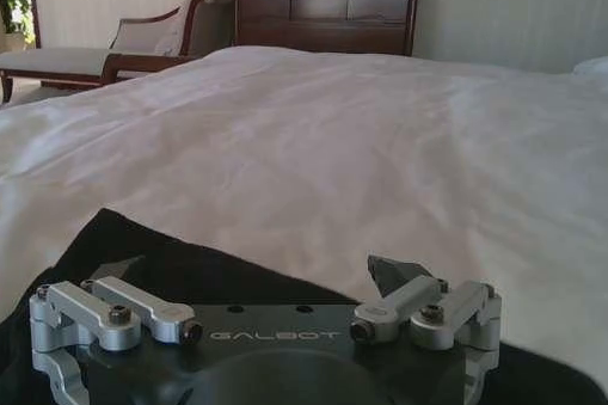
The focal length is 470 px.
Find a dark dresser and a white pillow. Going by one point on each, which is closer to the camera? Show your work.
Dark dresser: pixel (354, 17), depth ≈ 282.2 cm
White pillow: pixel (601, 63), depth ≈ 125.3 cm
Compare the depths: 125.3 < 282.2
Answer: white pillow
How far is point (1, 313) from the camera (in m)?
0.258
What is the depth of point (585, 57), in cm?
284.6
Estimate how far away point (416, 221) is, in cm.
38.3
